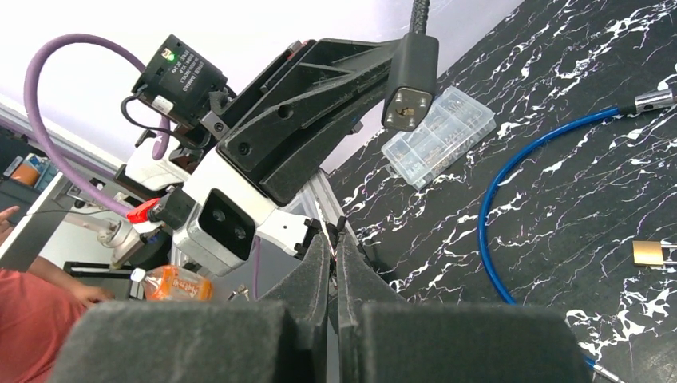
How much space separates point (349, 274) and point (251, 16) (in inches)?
27.51

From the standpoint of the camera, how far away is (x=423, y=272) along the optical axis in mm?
595

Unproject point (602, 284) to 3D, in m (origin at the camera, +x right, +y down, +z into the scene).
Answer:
(0.334, 0.114, 0.435)

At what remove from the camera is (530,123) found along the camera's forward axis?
0.615 meters

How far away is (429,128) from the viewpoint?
71.1cm

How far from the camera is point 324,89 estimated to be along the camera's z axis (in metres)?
0.197

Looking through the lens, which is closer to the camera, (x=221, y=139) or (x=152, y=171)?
(x=221, y=139)

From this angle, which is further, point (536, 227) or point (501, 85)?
point (501, 85)

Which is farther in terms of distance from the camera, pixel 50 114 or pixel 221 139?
pixel 50 114

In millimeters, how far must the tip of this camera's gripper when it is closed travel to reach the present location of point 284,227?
457

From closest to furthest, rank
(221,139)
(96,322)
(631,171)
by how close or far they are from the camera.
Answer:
1. (96,322)
2. (221,139)
3. (631,171)

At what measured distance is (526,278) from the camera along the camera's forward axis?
491 millimetres

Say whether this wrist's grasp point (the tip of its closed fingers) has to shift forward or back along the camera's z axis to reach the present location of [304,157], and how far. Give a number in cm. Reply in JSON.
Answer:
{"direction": "forward", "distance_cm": 6.8}

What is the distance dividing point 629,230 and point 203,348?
570mm

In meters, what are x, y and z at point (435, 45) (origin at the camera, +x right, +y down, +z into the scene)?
(0.044, -0.069, 0.159)

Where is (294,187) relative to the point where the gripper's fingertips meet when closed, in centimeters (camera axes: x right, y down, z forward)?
(-2.7, -2.4, 7.5)

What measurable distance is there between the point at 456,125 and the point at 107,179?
714mm

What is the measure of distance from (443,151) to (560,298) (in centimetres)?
31.4

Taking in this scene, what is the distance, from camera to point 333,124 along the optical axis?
20.9 cm

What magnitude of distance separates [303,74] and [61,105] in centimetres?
67.3

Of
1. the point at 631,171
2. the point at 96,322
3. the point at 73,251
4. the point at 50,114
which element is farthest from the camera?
the point at 73,251

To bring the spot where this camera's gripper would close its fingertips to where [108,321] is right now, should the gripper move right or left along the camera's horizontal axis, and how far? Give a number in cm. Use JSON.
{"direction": "left", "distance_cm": 2.0}

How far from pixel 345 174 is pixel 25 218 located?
28.96 inches

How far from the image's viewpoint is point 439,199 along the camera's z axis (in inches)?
25.64

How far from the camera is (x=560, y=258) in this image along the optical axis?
477mm

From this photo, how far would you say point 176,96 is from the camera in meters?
0.271

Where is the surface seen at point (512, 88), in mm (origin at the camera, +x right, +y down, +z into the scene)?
(343, -211, 678)
